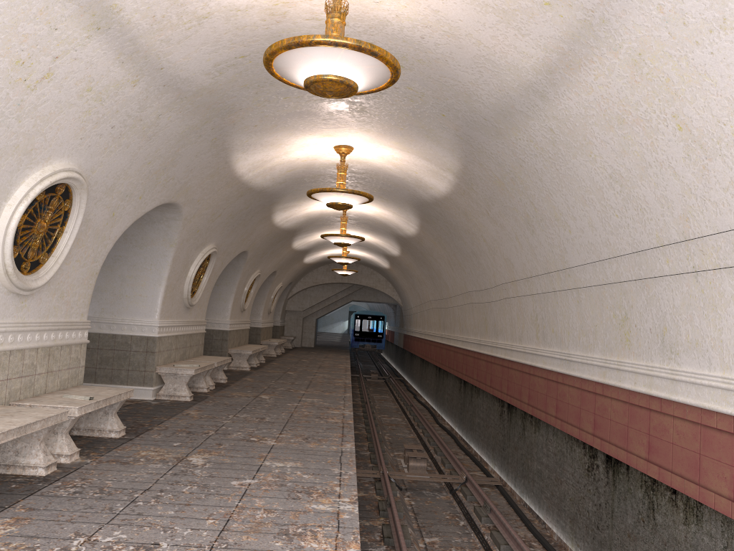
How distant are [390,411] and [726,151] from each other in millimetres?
15493

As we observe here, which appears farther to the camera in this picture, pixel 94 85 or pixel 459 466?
pixel 459 466

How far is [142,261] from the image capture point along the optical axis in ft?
32.4

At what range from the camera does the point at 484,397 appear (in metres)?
12.2

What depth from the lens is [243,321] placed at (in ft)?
58.9

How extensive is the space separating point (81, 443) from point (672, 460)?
552cm

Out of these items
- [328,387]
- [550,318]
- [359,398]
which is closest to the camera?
[550,318]

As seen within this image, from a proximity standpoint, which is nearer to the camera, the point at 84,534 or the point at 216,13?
the point at 84,534

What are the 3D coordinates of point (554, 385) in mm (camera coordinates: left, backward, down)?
(-2343, -7946, 1375)

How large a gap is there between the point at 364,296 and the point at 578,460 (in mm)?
23991

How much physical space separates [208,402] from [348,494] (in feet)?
17.4

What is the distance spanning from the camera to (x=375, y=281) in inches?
1130

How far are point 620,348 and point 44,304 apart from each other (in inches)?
219

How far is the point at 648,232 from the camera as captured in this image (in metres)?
5.18

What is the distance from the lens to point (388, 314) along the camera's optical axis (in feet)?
130

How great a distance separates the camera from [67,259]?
6.44m

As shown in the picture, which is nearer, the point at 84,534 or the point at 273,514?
the point at 84,534

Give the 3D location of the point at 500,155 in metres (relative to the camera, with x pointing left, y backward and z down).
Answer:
(-1.50, -7.15, -1.35)

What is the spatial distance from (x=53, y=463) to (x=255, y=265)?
11.5 m

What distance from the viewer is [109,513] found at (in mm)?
4382

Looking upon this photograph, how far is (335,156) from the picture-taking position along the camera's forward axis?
1006 cm

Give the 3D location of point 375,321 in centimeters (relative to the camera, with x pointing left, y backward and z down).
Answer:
(-57, -4036, 289)

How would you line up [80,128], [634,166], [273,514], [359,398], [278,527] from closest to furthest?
[278,527] < [273,514] < [634,166] < [80,128] < [359,398]
